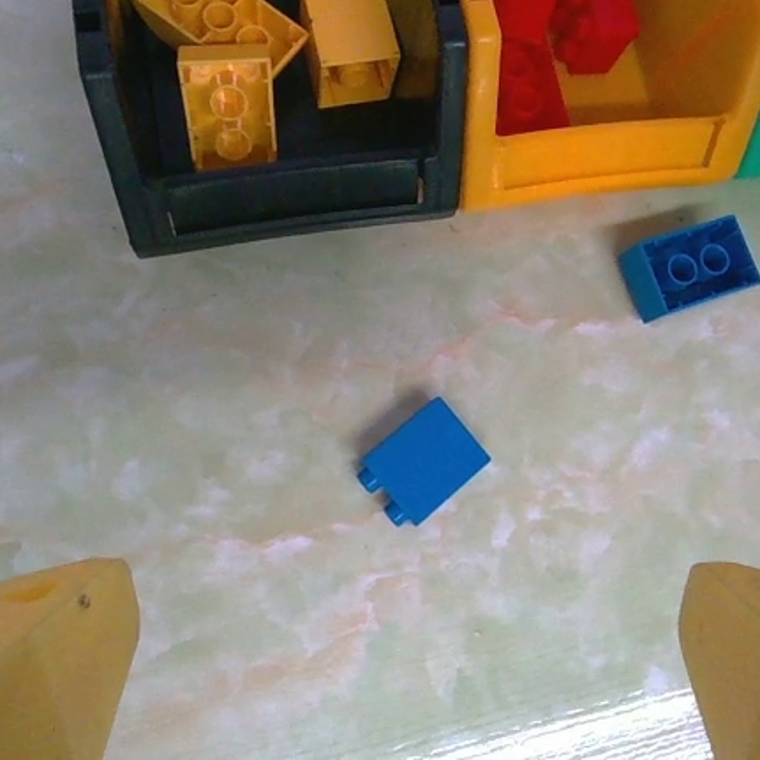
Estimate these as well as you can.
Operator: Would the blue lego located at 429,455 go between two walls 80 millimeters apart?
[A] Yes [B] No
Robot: [A]
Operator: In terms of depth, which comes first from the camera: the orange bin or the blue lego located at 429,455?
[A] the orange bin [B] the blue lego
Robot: [B]
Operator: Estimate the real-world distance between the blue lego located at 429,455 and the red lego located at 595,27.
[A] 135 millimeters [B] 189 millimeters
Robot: [B]
